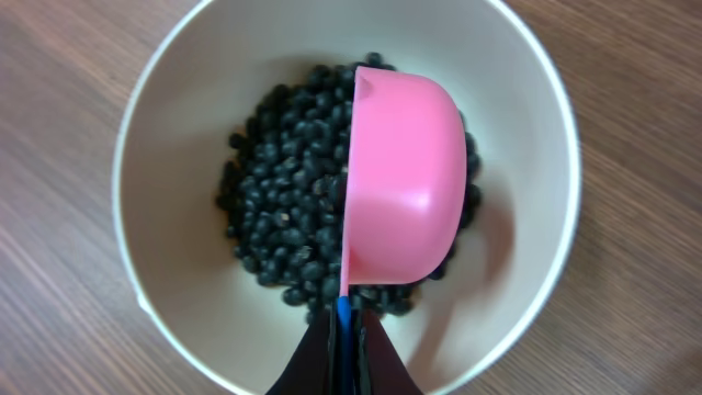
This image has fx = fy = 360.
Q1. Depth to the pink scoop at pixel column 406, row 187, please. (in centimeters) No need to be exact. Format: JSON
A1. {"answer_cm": 9}

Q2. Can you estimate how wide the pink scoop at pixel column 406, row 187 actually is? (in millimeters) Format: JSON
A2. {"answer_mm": 32}

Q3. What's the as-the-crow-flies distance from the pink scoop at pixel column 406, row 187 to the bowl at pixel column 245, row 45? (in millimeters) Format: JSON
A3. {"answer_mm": 113}

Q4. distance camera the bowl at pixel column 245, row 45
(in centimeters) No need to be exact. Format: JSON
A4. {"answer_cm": 16}

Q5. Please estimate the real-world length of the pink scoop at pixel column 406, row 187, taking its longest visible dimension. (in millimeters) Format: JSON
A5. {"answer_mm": 61}

